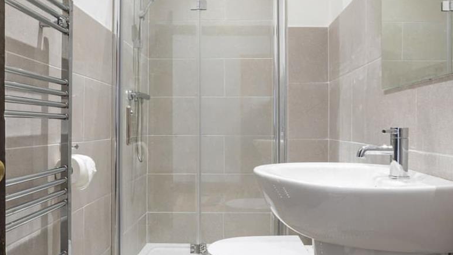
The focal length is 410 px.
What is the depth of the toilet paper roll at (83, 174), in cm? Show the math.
Opposite edges: (82, 154), (82, 189)
True size ~ 14.4 cm
Size in the image = 189 - 154 = 35 px
Distance = focal length * true size / size in the image = 410 * 14.4 / 35 = 168.7 cm
